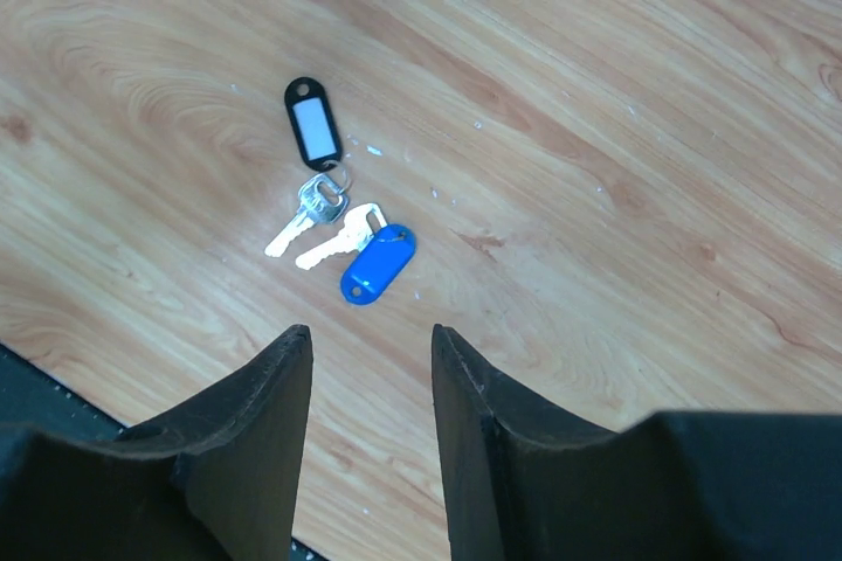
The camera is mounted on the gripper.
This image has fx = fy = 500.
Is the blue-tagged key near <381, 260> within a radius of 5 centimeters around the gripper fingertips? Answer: No
